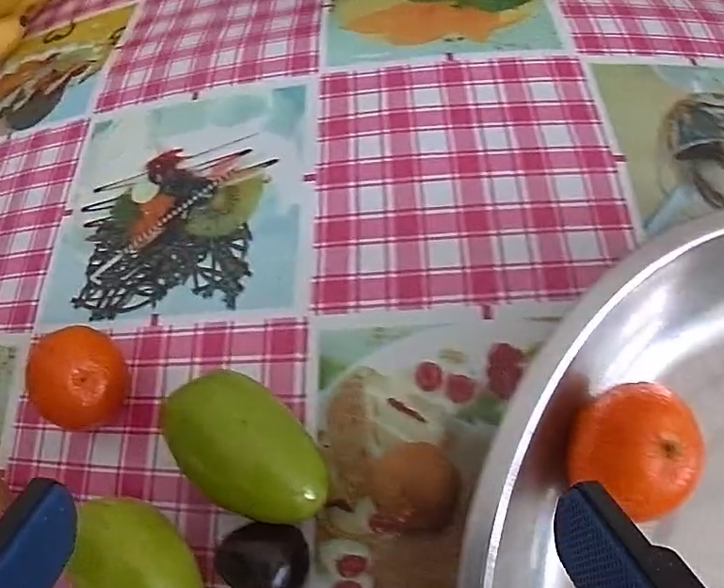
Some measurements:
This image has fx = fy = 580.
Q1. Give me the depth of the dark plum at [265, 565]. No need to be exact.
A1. 0.15 m.

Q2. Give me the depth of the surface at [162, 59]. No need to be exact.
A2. 0.29 m.

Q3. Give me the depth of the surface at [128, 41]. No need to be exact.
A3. 0.31 m.

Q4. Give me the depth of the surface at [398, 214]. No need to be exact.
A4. 0.22 m.

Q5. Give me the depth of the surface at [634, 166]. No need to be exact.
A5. 0.21 m.

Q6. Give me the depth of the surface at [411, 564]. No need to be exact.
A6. 0.16 m.

